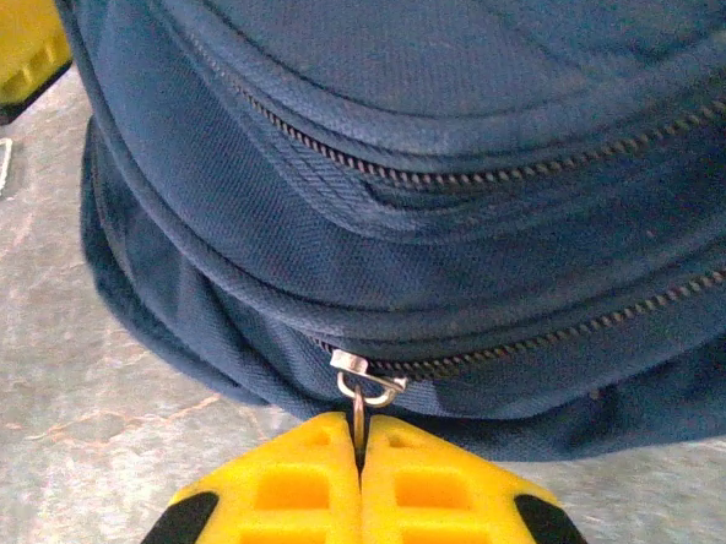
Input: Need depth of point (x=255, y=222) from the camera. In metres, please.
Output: 0.104 metres
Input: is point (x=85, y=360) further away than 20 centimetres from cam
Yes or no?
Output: Yes
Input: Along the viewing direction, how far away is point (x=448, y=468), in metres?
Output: 0.072 metres
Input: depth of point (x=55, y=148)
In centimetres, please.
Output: 33.1 centimetres
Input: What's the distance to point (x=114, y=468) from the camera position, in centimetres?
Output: 25.5 centimetres
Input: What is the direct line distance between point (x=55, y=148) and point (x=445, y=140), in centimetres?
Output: 34.5 centimetres
